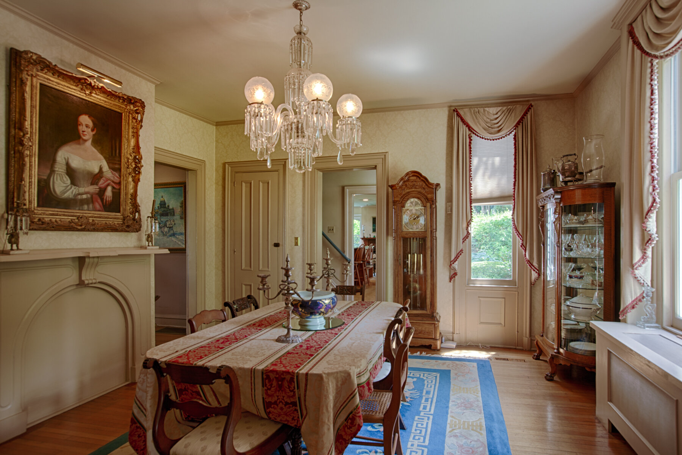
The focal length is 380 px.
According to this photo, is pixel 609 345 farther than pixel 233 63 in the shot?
No

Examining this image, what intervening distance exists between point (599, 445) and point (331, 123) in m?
2.57

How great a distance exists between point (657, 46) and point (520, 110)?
202 cm

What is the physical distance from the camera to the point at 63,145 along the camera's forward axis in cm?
290

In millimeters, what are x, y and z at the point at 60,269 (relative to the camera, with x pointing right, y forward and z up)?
(-2078, 2850, -309)

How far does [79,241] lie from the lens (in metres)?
3.08

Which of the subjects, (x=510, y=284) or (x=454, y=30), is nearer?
(x=454, y=30)

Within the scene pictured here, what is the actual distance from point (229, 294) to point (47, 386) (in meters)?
2.51

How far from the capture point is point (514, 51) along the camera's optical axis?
3232 millimetres

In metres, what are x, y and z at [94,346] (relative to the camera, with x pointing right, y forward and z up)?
(-2.03, 3.16, -0.98)

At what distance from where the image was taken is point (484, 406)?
2848 millimetres

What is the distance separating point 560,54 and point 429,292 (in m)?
2.58

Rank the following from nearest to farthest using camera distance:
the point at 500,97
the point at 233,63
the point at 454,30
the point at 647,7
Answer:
the point at 647,7
the point at 454,30
the point at 233,63
the point at 500,97

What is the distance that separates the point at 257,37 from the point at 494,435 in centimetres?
329

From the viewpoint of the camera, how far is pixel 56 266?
2818mm

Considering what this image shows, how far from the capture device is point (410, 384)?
129 inches

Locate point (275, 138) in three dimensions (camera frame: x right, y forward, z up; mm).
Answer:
(-462, 2699, 623)

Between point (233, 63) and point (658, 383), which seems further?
point (233, 63)

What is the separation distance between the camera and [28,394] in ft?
8.69

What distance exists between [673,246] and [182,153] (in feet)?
15.4

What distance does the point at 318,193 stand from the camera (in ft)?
16.3

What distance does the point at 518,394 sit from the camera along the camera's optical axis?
10.1ft

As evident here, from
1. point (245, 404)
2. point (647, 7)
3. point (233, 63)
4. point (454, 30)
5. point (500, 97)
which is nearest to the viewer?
point (245, 404)
